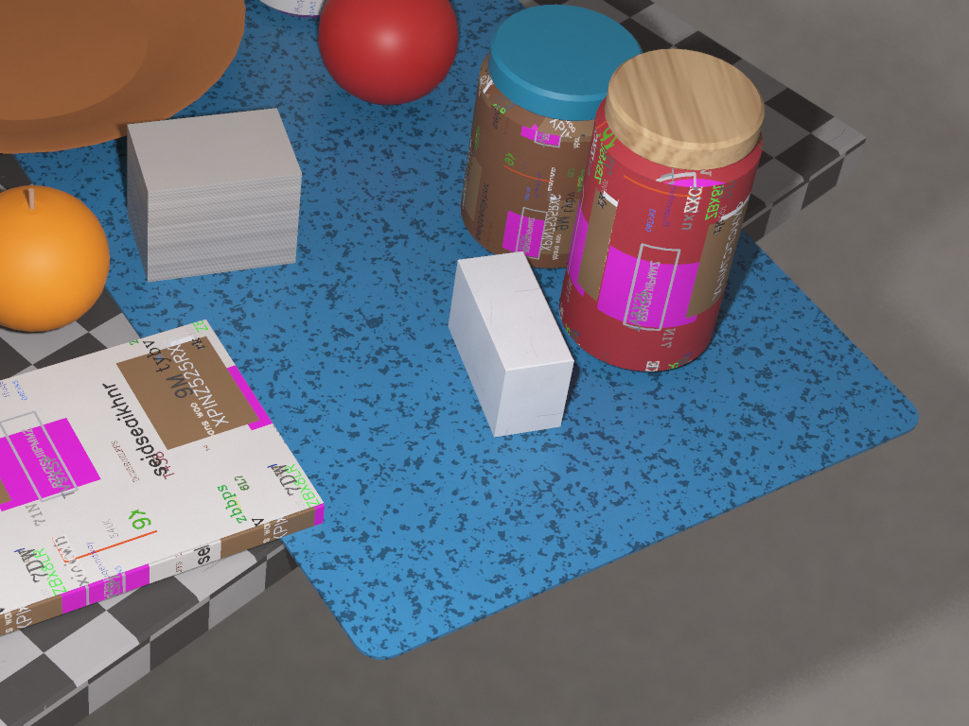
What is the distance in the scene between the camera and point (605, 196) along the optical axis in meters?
0.94

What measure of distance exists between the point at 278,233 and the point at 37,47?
197 mm

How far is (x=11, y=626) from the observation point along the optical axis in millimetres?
861

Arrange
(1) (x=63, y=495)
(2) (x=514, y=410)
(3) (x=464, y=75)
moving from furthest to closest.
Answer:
1. (3) (x=464, y=75)
2. (2) (x=514, y=410)
3. (1) (x=63, y=495)

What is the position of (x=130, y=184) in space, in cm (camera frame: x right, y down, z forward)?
(-16.7, -8.4, 101.9)

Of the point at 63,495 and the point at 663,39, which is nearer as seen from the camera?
the point at 63,495

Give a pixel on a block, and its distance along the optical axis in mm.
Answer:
[510,343], 947 mm

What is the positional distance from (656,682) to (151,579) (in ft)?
3.33

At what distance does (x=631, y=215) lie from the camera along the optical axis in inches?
36.88

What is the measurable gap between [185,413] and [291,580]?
37.46 inches

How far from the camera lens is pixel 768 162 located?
1129 mm

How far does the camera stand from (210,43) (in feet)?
3.65

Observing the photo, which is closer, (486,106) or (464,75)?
(486,106)

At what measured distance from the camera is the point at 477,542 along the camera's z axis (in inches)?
36.37

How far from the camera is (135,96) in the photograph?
109.0 cm

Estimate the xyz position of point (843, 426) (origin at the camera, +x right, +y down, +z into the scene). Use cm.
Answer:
(16.6, 2.9, 99.7)

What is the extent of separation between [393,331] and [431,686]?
33.73 inches

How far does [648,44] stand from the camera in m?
1.19
